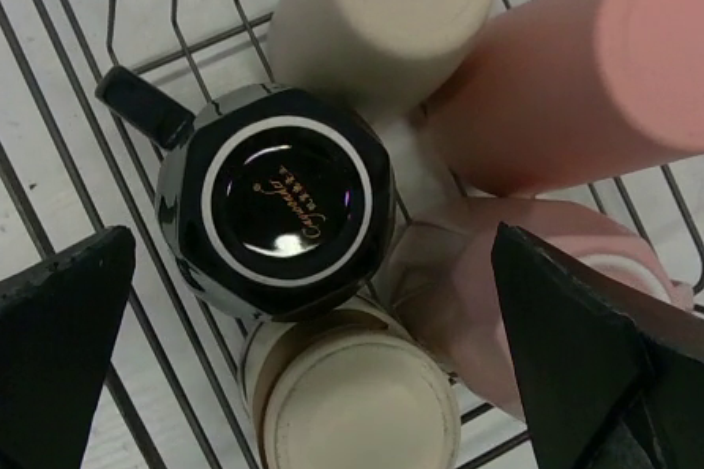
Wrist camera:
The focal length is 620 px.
### Which of these two is closer to the gripper's fingertips: the pink tumbler near (649, 63) or the beige cup near (385, 2)?
A) the pink tumbler
B) the beige cup
B)

### Considering the black mug near (277, 183) and the pink cup near (442, 285), which is farther from the gripper's fingertip position?
A) the pink cup
B) the black mug
A)

